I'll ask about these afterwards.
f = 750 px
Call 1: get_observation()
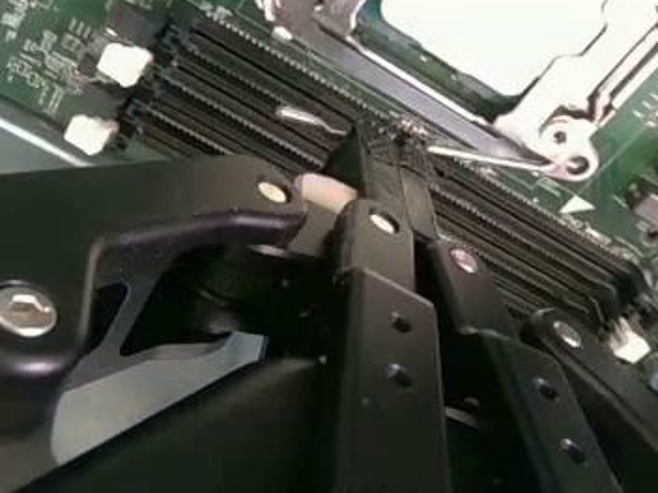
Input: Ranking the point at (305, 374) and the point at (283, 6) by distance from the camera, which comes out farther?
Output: point at (283, 6)
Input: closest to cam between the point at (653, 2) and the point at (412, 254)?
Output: point at (412, 254)
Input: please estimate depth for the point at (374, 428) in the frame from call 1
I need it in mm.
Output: 73
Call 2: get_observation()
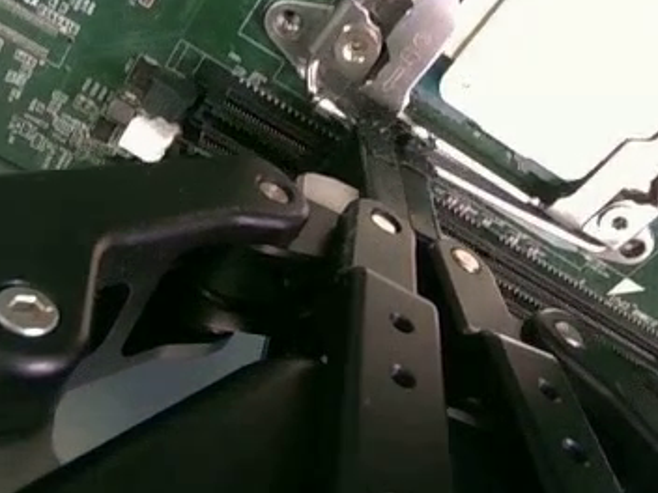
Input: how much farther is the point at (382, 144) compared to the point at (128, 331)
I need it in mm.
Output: 50
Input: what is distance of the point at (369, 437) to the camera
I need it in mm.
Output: 72
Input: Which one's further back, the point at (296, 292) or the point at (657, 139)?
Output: point at (657, 139)
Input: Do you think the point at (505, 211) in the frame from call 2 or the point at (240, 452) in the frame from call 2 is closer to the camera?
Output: point at (240, 452) in the frame from call 2
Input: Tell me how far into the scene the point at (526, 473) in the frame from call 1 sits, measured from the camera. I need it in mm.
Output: 81
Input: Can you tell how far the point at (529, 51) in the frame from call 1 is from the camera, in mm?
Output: 159
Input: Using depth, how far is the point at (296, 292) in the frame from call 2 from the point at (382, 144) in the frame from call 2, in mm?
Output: 45
